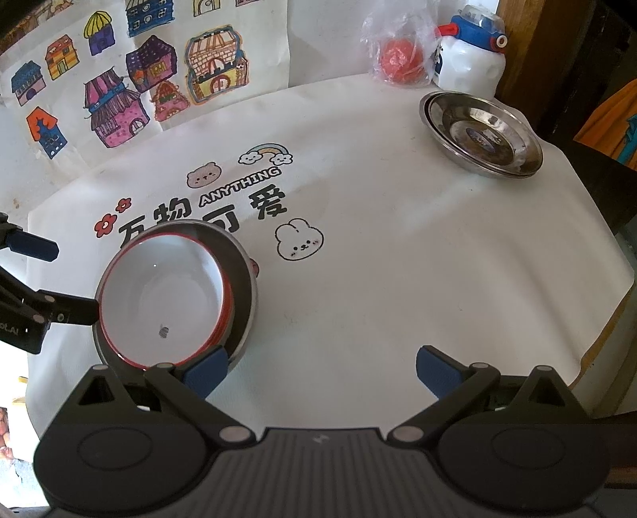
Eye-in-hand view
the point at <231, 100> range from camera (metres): 0.332
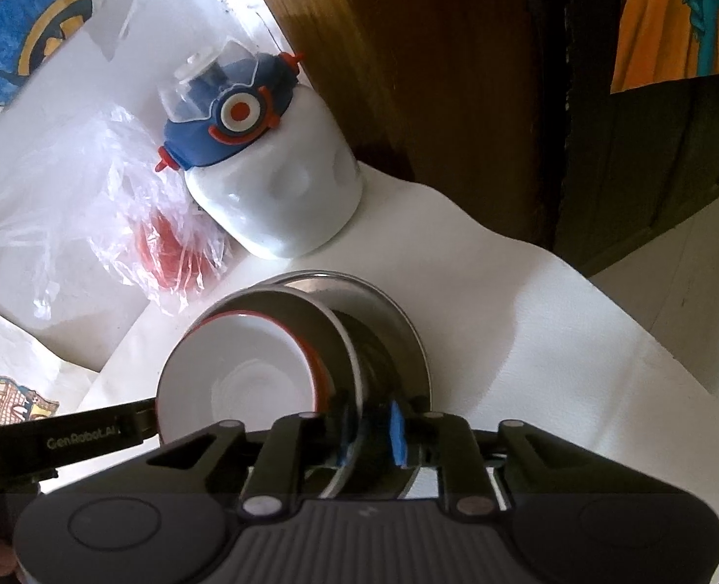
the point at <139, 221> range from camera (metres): 0.239
